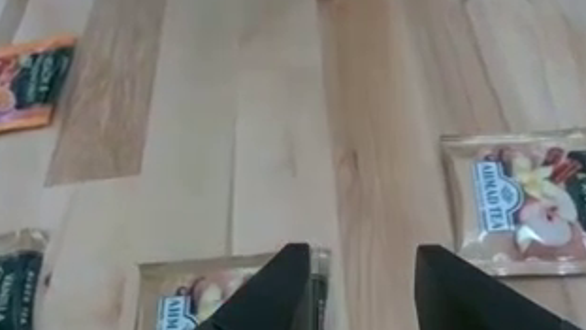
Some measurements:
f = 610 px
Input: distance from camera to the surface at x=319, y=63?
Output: Approx. 30.6 cm.
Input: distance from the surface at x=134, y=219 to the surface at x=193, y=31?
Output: Approx. 12.2 cm.
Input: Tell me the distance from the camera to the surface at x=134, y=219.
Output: Approx. 26.3 cm.
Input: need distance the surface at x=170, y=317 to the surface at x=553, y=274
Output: Approx. 14.0 cm.
